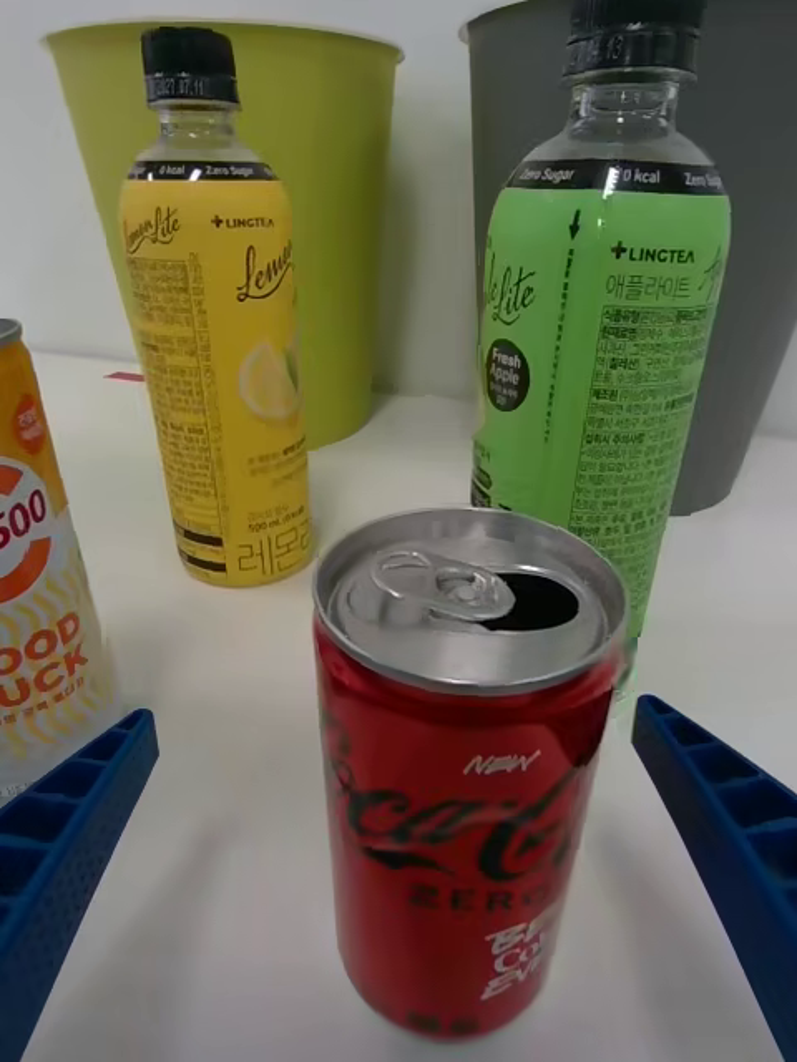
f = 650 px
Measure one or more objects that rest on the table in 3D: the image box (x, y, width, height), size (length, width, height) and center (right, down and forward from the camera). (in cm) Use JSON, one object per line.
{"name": "red soda can", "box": [314, 508, 312, 531], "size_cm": [4.9, 4.7, 10.5], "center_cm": [1.1, 5.5, 13.3]}

